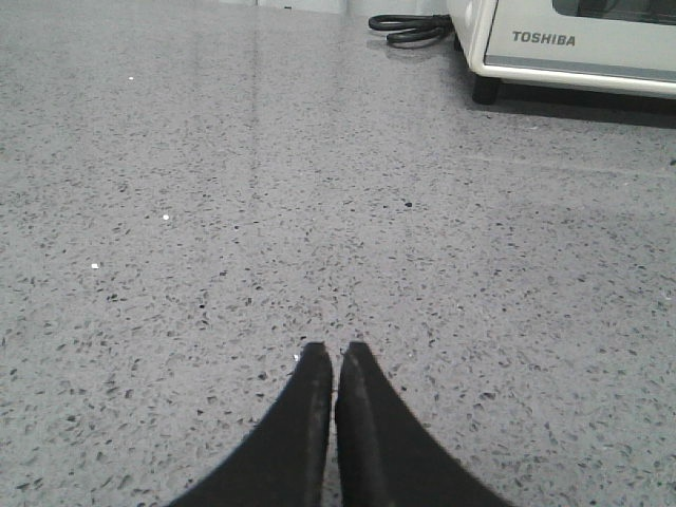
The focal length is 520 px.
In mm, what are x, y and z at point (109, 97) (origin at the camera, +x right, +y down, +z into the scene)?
(-156, -92, 358)

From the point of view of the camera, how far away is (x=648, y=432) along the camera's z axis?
0.165 meters

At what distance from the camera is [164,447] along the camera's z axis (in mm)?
151

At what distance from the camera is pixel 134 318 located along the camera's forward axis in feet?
0.627

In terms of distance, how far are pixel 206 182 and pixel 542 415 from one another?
0.191 meters

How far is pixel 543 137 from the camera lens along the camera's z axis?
349 millimetres

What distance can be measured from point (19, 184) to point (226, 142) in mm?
110

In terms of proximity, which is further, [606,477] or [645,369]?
[645,369]

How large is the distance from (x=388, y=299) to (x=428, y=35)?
0.397 m

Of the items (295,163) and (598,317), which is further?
(295,163)

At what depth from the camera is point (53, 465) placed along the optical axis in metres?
0.144

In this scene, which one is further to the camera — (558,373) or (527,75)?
(527,75)

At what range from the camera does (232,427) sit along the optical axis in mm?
157

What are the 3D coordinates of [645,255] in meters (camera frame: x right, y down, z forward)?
(0.143, 0.011, 0.245)

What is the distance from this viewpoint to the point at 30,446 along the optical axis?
14.8cm

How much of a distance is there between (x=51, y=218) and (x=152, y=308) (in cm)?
8.2

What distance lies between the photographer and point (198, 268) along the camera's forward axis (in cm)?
21.6
